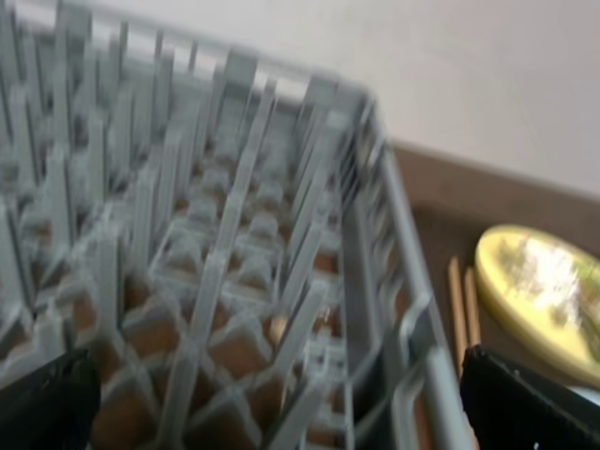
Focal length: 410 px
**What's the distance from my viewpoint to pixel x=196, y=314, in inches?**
That's 9.9 inches.

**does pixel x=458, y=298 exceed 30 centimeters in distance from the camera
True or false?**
true

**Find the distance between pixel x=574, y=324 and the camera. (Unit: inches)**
I'd say 14.7 inches.

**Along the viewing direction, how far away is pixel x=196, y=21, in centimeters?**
Close to 52.5 centimeters.

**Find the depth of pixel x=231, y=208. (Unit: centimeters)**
Somewhere near 31.4 centimeters.

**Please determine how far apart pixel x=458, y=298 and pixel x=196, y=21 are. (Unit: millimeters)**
My estimate is 459 millimeters.

